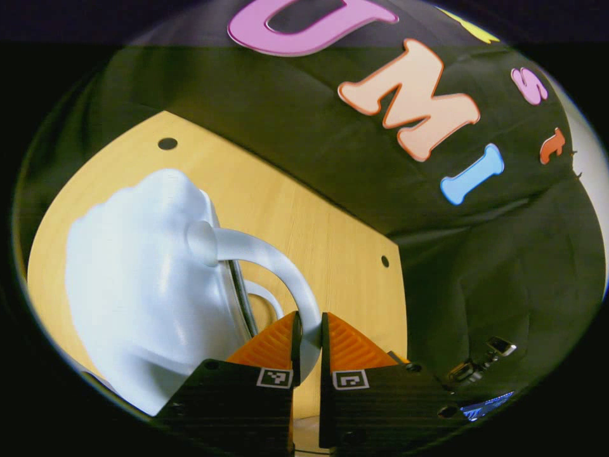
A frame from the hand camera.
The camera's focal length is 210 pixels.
Say the depth of the wooden worktop located at [296, 216]. A rough figure will do. Write numbers in words.
Five hundred seventy-seven millimetres.

Which has more distance from the camera: the point at [479, 159] or the point at [311, 80]?
The point at [479, 159].

Which is nearer to us in this shot, the point at [224, 89] or the point at [322, 241]?
The point at [224, 89].

Along the camera's viewing axis, how much farther is the point at [380, 234] than the point at [385, 116]? A rough figure will do. Write numbers in words.
Four hundred fifty millimetres.

How far from the wooden worktop located at [296, 216] is the point at [479, 159]? A rough figure will do. Write numbers in words.
Six hundred thirty-two millimetres.

distance from camera to the point at [170, 306]? A rough figure will do. Write numbers in words.
Ninety millimetres.

